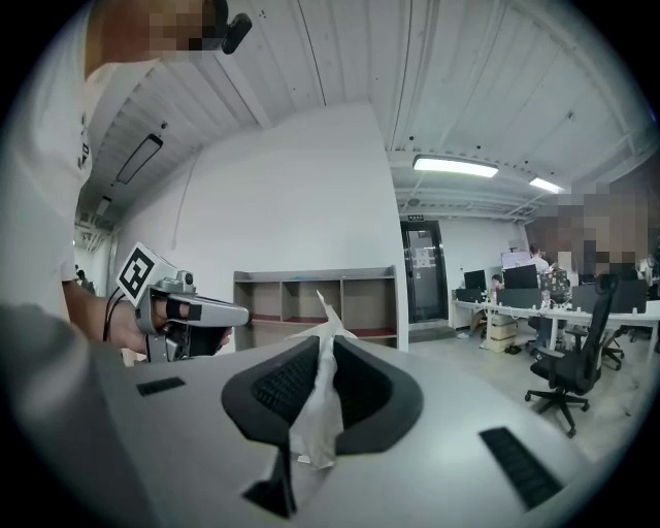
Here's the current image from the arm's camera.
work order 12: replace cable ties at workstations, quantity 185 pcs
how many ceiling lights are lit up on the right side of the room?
two of them
The spot at (289,149) and the shelf at (308,293): which of them is farther from the lens? Reply in plain English.
Depth comparison of the spot at (289,149) and the shelf at (308,293): the farther is the spot at (289,149).
Of the spot at (285,191) and the spot at (258,343), is the latter farther from the camera? Write 1 for yes and 0 for no.
0
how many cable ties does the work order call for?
it calls for 185 pcs.
I want to know how far the spot at (255,246) is from the camera. Reply in plain English.
Measured from the camera, the spot at (255,246) is 97.0 centimeters away.
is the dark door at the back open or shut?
it looks shut.
Estimate depth: the spot at (279,224). Reply in plain English.
From where the picture was taken, the spot at (279,224) is about 96.8 centimeters away.
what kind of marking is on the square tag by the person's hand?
it has a black and white blocky pattern, like a fiducial marker.
